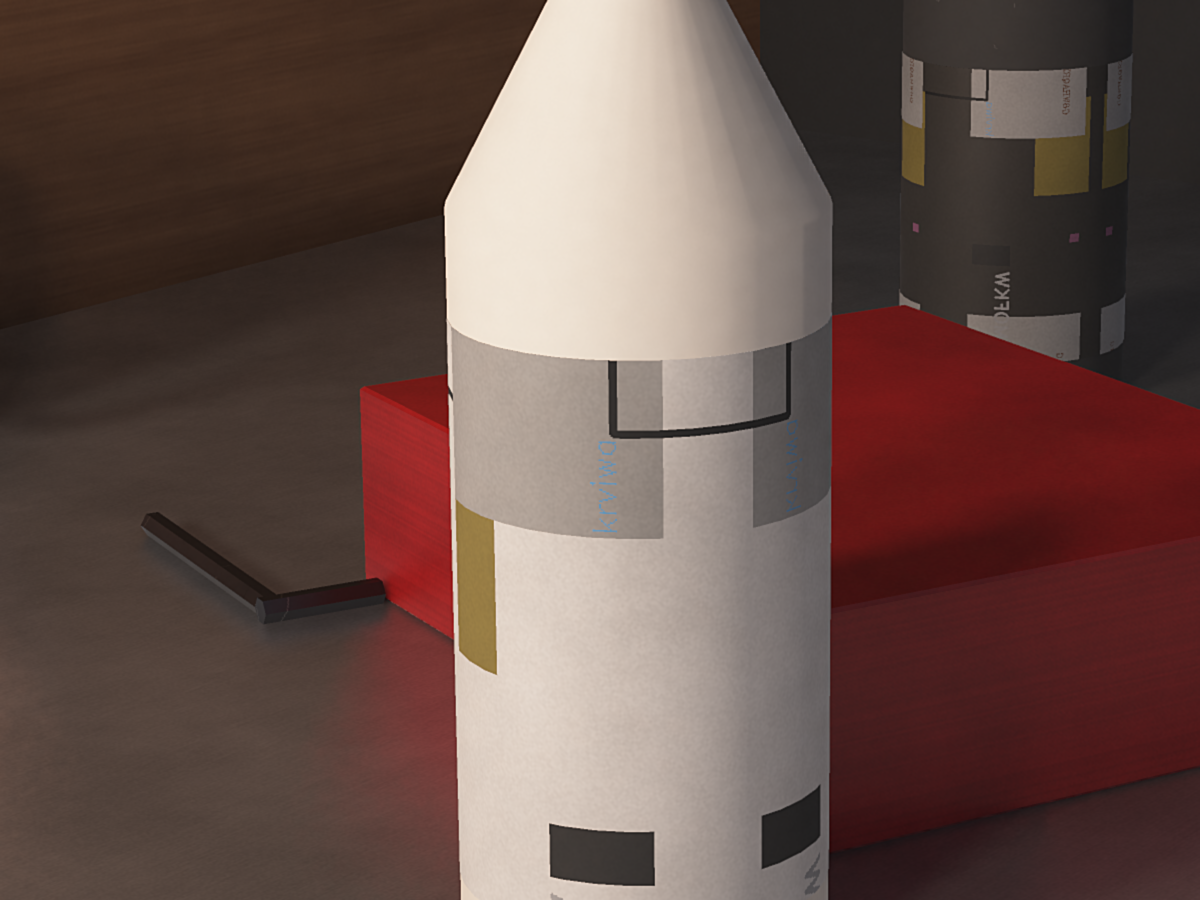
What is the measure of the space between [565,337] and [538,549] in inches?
1.52

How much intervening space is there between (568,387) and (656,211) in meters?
0.034

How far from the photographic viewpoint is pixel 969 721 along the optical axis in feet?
2.328

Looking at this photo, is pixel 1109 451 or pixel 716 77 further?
pixel 1109 451

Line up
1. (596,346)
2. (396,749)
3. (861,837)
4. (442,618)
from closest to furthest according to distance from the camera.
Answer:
1. (596,346)
2. (861,837)
3. (396,749)
4. (442,618)

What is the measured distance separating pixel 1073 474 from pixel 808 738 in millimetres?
160

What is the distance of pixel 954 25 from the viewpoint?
3.238 feet

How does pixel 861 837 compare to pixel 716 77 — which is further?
pixel 861 837

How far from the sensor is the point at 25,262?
1.139 m

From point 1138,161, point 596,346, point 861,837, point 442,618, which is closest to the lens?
point 596,346

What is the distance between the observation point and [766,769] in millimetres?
626

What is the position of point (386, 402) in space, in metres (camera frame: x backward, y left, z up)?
(-0.839, 0.050, 0.011)

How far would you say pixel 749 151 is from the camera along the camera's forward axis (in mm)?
602

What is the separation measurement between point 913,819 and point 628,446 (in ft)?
0.466

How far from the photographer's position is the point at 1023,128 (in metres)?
0.988

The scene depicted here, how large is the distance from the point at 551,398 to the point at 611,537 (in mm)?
26

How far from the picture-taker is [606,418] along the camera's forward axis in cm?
60.1

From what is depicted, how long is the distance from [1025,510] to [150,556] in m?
0.249

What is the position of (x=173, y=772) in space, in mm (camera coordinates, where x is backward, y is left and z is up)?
(-748, 89, -68)

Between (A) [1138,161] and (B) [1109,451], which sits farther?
(A) [1138,161]

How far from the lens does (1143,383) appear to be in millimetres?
1042

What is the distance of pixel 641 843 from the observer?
0.621m

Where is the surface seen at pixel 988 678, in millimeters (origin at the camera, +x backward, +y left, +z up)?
(-709, -77, -45)
